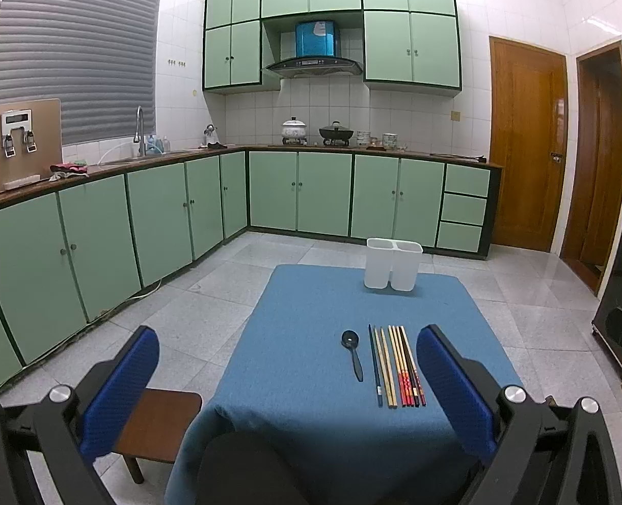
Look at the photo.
1. Distance from point (409, 280) to point (263, 160), in centimetres? Reply in plain English.
212 centimetres or so.
2. Is point (204, 284) nearer the camera than point (102, 413) is? Write 1 for yes and 0 for no.
0
3. Camera distance of point (55, 244), in centimetres? Reply in plain English.
Point (55, 244) sits about 104 centimetres away.
4. Can you tell me whether point (263, 160) or point (409, 280) is closer to the camera? Reply in plain English.
That would be point (409, 280).
5. What distance separates point (204, 284) from point (493, 129), in centimetres? Reply in plain English.
282 centimetres or so.
6. How far off is point (493, 129) from whoever took this picture, in centimetres? Reply in plain English.
Its depth is about 243 centimetres.
7. How far back from the lens is point (360, 234), in centimetres? Reply in plain English.
I'd estimate 263 centimetres.
